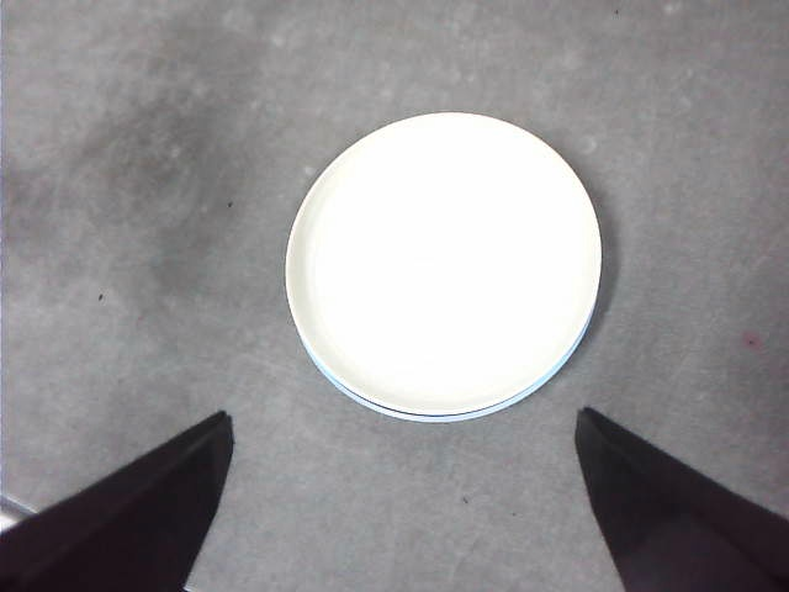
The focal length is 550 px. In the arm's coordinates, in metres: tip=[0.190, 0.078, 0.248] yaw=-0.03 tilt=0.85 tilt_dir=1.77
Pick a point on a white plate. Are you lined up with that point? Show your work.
White plate: at (441, 264)
Going straight down, the gripper lands at: (500, 513)
Gap right in the image ≈ -0.029 m
Gap up in the image ≈ 0.161 m
Image right, in the arm's axes = (cos(yaw), sin(yaw)) = (cos(-0.03), sin(-0.03)) = (1.000, -0.030)
Image up, in the arm's axes = (-sin(yaw), cos(yaw)) = (0.030, 1.000)
Move = gap right * image right + gap up * image up = -0.029 * (1.000, -0.030) + 0.161 * (0.030, 1.000) = (-0.024, 0.162) m
Target = tip + move = (0.190, 0.078) + (-0.024, 0.162) = (0.166, 0.240) m
Distance to move = sqrt((-0.024)^2 + 0.162^2) = 0.164 m
Lined up (within 0.02 m)? 0.164 >= 0.02, so no
